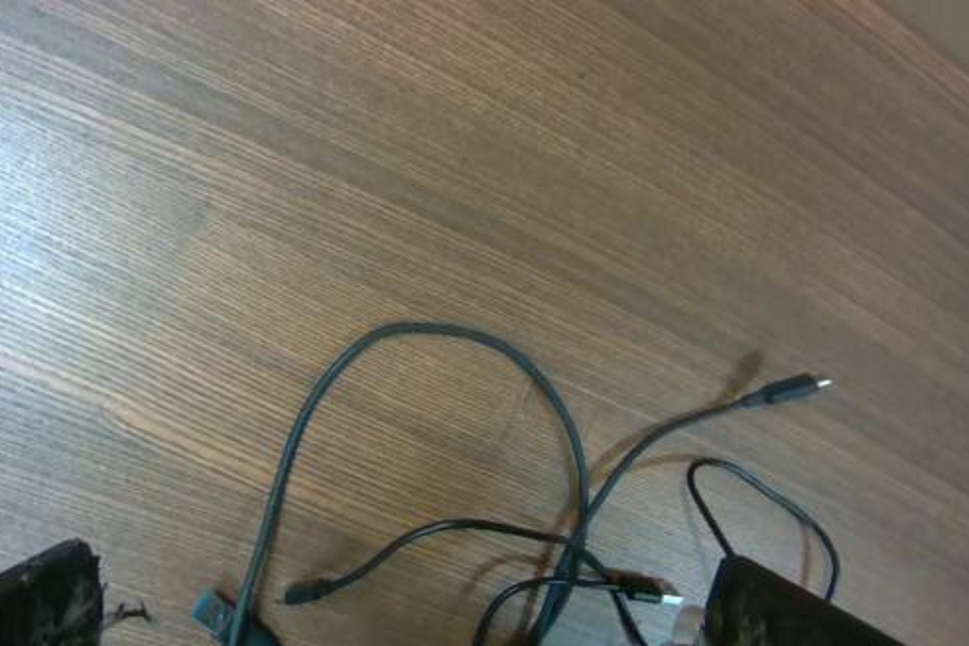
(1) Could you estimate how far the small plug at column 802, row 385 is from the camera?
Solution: 34.0 centimetres
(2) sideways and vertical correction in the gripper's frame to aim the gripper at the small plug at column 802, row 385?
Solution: right 20.9 centimetres / down 9.1 centimetres
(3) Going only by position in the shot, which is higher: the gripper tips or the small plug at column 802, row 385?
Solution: the small plug at column 802, row 385
